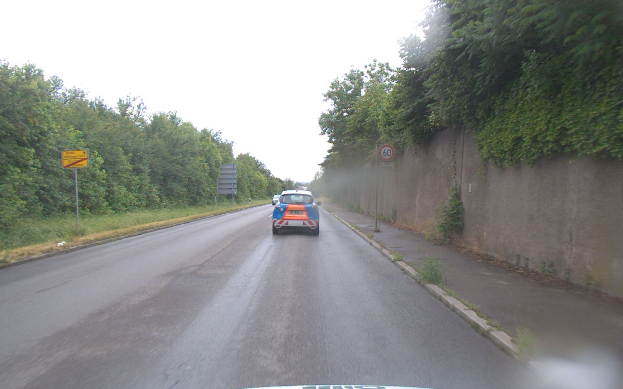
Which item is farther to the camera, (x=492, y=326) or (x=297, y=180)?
(x=297, y=180)

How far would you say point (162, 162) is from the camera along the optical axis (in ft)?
135

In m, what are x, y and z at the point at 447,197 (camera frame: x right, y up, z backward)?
(4.00, -0.18, -15.99)

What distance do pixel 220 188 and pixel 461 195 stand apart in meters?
49.7

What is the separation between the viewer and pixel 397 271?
10234 millimetres

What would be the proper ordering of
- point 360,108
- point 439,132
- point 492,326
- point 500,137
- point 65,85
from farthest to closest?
1. point 360,108
2. point 65,85
3. point 439,132
4. point 500,137
5. point 492,326

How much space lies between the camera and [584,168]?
8264mm

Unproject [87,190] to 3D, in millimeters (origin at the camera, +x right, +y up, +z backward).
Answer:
(-11067, 31, -25326)

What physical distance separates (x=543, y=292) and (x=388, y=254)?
18.1 ft

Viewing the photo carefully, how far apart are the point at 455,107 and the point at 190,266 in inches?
285

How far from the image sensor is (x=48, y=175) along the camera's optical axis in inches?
882

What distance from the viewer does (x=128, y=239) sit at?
18312 mm

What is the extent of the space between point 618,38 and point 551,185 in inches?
115

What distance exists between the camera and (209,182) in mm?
50833

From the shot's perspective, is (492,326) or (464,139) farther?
(464,139)

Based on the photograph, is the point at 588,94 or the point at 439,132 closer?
the point at 588,94

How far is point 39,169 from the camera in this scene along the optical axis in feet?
70.1

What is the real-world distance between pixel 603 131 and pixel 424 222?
11.5 metres

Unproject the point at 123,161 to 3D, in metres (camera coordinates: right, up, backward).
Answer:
(-11.51, 1.71, -31.23)

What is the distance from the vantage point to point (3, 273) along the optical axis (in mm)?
10764

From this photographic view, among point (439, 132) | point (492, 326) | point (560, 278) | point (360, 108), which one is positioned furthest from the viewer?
point (360, 108)

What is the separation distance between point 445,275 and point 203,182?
1715 inches

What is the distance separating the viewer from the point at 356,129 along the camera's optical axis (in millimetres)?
42143
